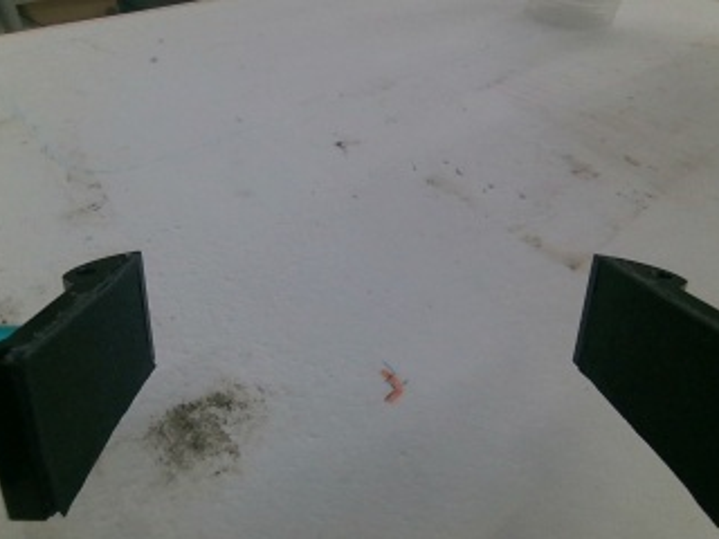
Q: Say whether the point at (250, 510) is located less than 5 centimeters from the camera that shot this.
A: No.
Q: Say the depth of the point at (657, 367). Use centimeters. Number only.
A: 8
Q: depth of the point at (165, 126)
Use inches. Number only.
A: 10
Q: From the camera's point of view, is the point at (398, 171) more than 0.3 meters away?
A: No.
